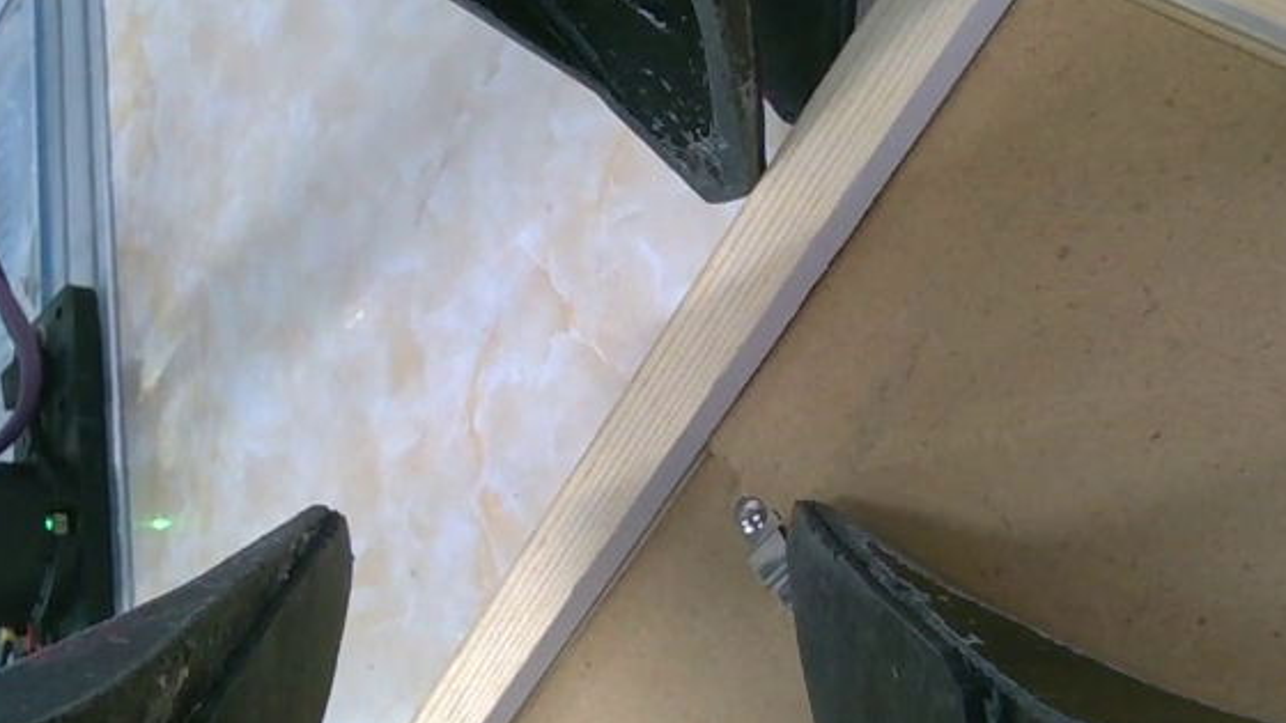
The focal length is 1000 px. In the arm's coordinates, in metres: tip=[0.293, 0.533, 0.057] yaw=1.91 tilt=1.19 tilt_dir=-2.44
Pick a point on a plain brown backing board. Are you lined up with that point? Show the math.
Plain brown backing board: at (1165, 370)
Where the gripper would land if lowered straight down: (682, 533)
Offset right in the picture ≈ 0.076 m
Offset up in the picture ≈ 0.018 m
Picture right, in the arm's axes = (cos(yaw), sin(yaw)) = (cos(1.91), sin(1.91)) = (-0.333, 0.943)
Picture up, in the arm's axes = (-sin(yaw), cos(yaw)) = (-0.943, -0.333)
Move = offset right * picture right + offset up * picture up = 0.076 * (-0.333, 0.943) + 0.018 * (-0.943, -0.333) = (-0.042, 0.066) m
Goal = tip + move = (0.293, 0.533) + (-0.042, 0.066) = (0.251, 0.599) m
Length of the move = sqrt((-0.042)^2 + 0.066^2) = 0.078 m
Lined up (within 0.02 m)? 0.078 >= 0.02, so no
